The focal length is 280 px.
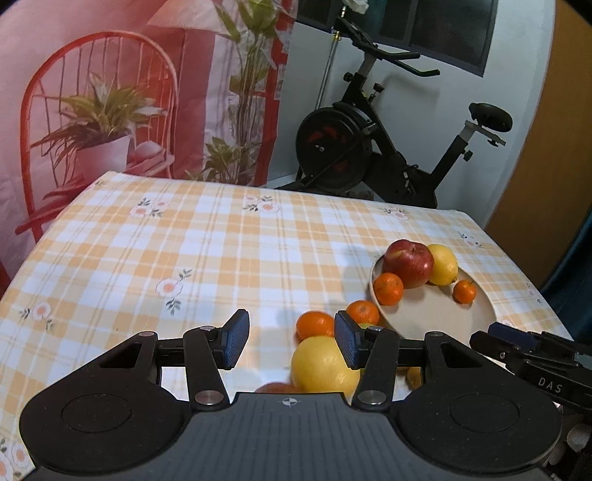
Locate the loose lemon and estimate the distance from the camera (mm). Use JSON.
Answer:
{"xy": [322, 370], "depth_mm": 193}

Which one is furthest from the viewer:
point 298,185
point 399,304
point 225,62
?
point 298,185

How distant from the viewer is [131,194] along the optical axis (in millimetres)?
423

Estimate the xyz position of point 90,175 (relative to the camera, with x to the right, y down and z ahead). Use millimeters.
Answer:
(-431, -165, 467)

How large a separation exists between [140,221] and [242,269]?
0.181 metres

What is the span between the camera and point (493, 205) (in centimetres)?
114.0

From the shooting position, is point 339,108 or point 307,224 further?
point 339,108

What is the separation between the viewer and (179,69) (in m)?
0.526

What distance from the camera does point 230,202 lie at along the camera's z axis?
0.451 m

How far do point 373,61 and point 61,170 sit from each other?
129.6 centimetres

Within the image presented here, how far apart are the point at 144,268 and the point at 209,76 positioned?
1.952 feet

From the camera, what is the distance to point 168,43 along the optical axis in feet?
1.489

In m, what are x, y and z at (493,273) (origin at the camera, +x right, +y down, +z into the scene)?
(0.387, 0.041, 0.422)

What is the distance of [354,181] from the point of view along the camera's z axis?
1.385 m

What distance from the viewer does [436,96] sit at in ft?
3.686

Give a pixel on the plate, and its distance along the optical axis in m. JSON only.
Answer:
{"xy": [437, 315], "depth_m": 0.315}

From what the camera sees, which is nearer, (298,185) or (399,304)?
(399,304)

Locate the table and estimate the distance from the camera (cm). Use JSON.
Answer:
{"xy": [184, 241], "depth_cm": 35.5}

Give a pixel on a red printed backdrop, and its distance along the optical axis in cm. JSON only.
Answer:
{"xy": [110, 92], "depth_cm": 41.1}

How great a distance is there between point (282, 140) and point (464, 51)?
1208 mm

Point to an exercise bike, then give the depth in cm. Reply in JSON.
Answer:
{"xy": [370, 147], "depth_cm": 125.9}

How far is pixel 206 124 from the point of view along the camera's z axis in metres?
0.718
